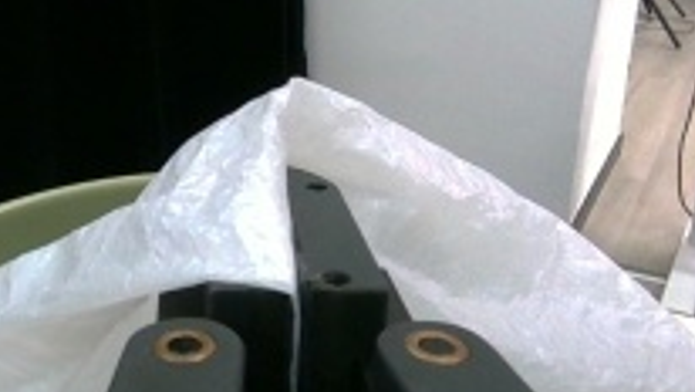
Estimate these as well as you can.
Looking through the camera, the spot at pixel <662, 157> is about 100 in away.
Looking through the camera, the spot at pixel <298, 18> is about 72 in away.
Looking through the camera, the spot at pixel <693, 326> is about 23 in away.
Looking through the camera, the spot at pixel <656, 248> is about 78 in away.
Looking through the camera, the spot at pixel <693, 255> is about 74 in away.
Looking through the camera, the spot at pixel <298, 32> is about 73 in away.
